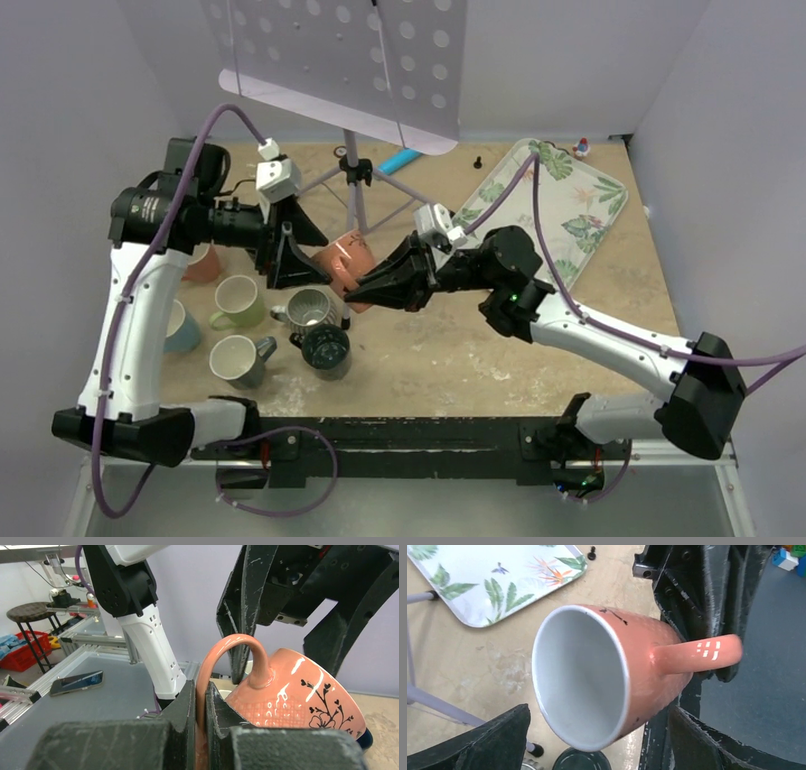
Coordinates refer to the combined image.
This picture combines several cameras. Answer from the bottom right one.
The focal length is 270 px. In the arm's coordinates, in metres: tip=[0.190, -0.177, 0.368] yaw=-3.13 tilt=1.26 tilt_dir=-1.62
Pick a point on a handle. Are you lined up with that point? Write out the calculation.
Handle: pixel (705, 653)
Going straight down, the gripper lands at: (596, 714)
Gap right in the picture ≈ 0.041 m
Gap up in the picture ≈ 0.017 m
Picture right, in the arm's axes = (cos(yaw), sin(yaw)) = (cos(-3.13), sin(-3.13)) = (-1.000, -0.012)
Picture up, in the arm's axes = (-sin(yaw), cos(yaw)) = (0.012, -1.000)
Move = gap right * picture right + gap up * picture up = 0.041 * (-1.000, -0.012) + 0.017 * (0.012, -1.000) = (-0.041, -0.017) m
Target = tip + move = (0.190, -0.177) + (-0.041, -0.017) = (0.149, -0.194) m
Distance to move = sqrt((-0.041)^2 + (-0.017)^2) = 0.044 m
Lined up (within 0.02 m)? 0.044 >= 0.02, so no
